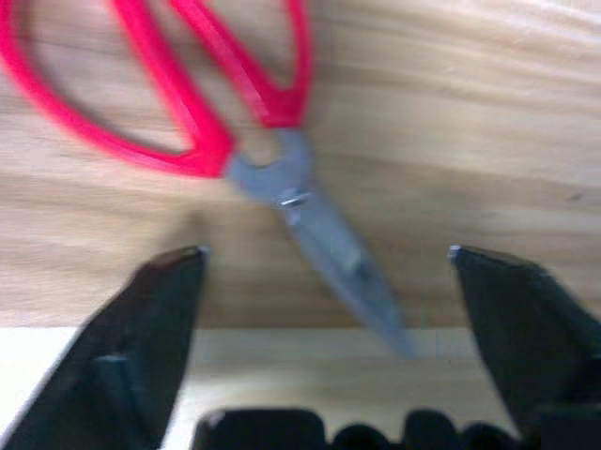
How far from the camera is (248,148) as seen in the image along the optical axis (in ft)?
0.383

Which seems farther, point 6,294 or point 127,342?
point 6,294

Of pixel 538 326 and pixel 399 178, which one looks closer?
pixel 538 326

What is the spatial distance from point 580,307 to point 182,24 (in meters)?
0.129

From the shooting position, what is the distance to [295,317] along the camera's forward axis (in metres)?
0.114

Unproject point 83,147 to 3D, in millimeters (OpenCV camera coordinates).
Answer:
(-63, -23, 106)

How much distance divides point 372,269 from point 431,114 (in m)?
0.063

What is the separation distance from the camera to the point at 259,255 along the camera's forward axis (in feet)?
0.375

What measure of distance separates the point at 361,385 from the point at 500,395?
0.043 m

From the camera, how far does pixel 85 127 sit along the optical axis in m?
0.101

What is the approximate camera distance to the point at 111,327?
0.065 metres

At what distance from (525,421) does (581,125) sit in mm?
141

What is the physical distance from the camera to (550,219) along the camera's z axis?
0.147 m

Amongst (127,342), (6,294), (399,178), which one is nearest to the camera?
(127,342)

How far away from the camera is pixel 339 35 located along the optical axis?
0.130 m

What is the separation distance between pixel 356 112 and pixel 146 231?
79 mm

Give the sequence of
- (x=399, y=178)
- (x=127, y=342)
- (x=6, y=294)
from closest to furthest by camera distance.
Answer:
(x=127, y=342) → (x=6, y=294) → (x=399, y=178)

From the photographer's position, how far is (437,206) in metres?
0.132

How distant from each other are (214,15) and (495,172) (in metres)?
0.115

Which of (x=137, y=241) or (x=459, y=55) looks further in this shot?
(x=459, y=55)

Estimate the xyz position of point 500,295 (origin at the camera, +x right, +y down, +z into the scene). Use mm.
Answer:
(45, 16, 83)

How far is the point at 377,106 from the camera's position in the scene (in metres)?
0.131

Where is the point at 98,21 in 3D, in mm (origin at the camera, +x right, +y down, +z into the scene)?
(-61, -62, 110)
